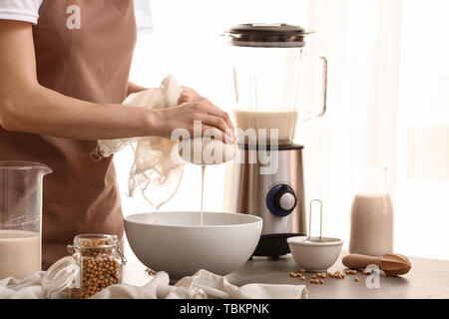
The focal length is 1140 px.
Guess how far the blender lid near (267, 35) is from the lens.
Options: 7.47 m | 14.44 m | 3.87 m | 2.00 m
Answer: 2.00 m
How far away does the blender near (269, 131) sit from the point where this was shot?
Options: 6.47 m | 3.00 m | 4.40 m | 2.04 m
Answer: 2.04 m
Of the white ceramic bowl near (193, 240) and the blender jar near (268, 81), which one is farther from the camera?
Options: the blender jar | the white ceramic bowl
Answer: the blender jar
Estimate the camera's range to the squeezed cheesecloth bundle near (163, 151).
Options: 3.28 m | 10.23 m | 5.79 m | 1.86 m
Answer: 1.86 m
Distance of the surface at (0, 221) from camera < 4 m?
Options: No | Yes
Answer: Yes
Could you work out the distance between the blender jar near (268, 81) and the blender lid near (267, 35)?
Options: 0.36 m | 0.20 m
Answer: 0.20 m
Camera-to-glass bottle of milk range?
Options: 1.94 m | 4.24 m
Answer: 1.94 m
